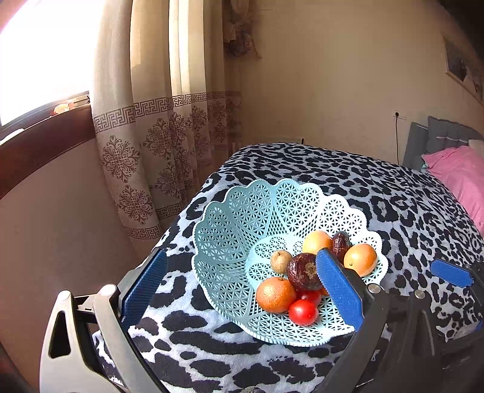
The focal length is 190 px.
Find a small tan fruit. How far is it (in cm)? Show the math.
Pixel: (280, 261)
Opposite edges: (275, 272), (284, 250)
Apparent size = sqrt((284 - 275)**2 + (272 - 250)**2) = 24 px
True size ~ 2.6 cm
Distance from the camera = focal length * true size / apparent size = 190 * 2.6 / 24 = 20.6 cm
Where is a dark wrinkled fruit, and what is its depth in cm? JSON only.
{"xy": [302, 270], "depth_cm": 15.4}
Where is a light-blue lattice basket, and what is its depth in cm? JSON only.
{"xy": [217, 217], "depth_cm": 22.4}
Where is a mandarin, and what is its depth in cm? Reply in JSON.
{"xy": [275, 294], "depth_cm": 14.9}
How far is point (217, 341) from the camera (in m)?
0.129
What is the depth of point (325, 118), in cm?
143.1
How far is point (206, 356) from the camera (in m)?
0.115
